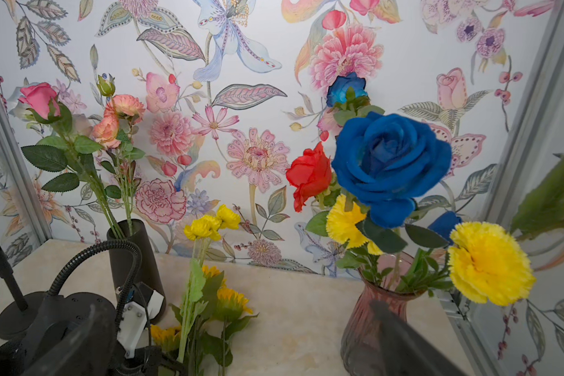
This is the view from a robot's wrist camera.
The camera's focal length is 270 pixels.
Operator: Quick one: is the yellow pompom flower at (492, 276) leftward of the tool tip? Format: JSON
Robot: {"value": false}
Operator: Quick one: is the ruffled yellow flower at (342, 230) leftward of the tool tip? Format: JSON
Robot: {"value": false}
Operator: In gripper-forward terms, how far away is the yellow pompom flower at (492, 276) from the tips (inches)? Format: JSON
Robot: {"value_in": 4.7}
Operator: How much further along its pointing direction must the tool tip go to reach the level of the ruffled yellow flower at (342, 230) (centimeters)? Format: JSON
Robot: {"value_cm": 19.2}
